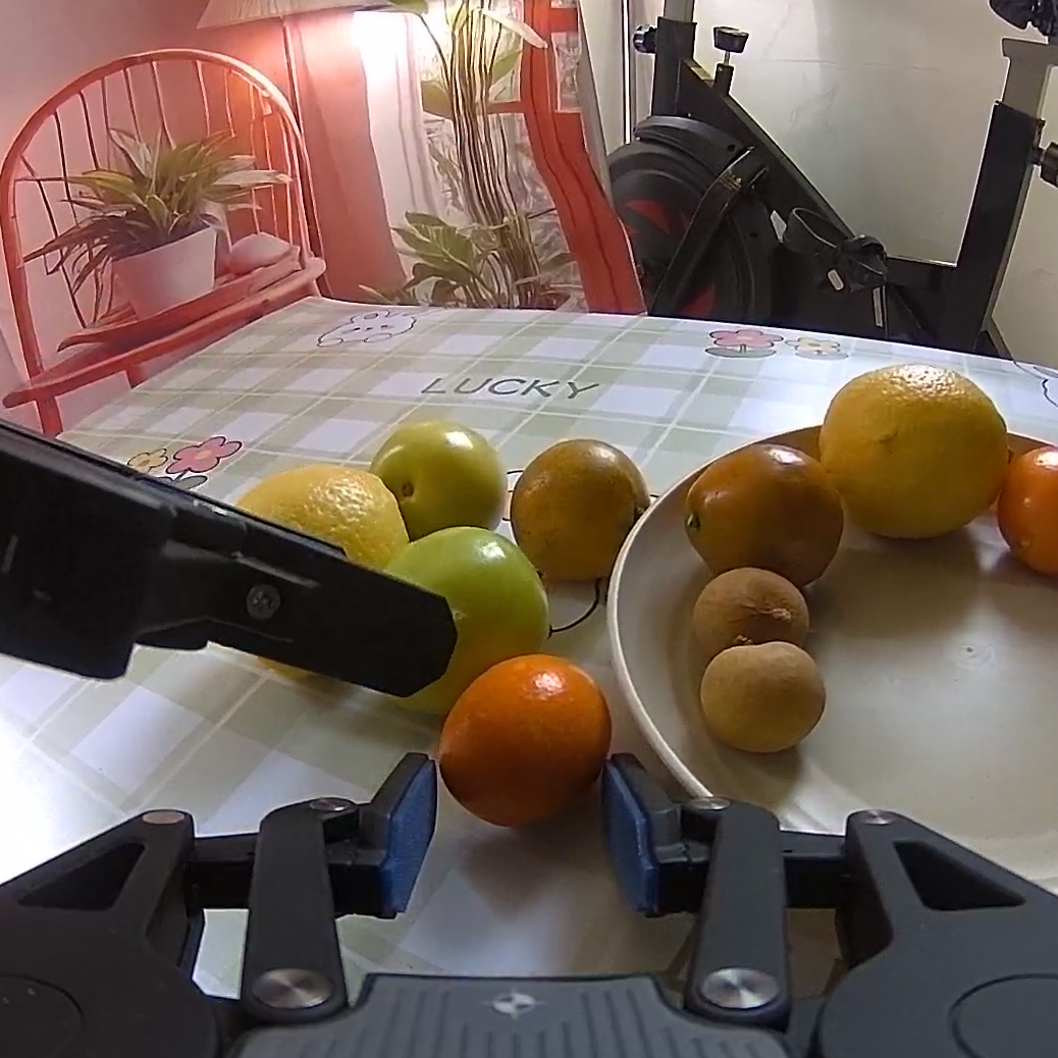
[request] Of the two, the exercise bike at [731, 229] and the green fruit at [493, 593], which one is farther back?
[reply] exercise bike
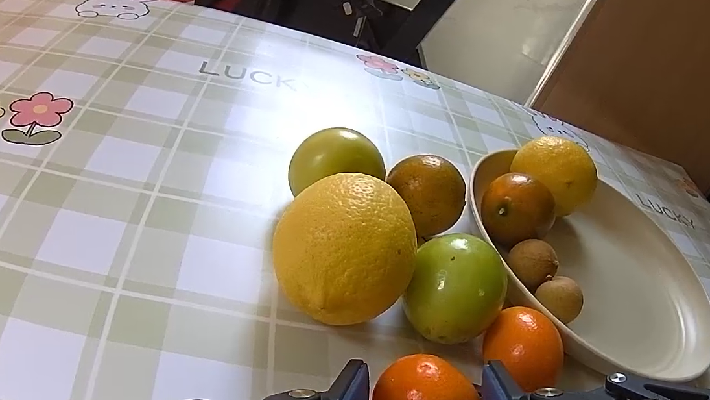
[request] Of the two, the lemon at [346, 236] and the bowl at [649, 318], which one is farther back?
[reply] bowl
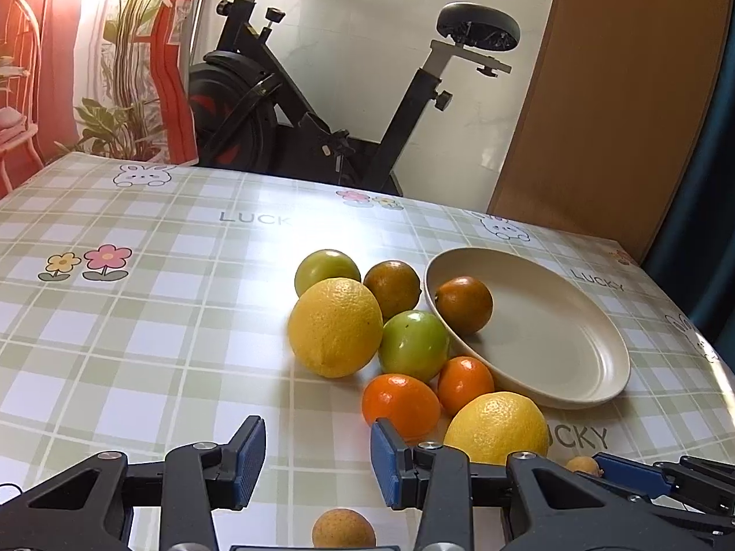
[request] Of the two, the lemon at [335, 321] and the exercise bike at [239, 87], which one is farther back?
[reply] exercise bike
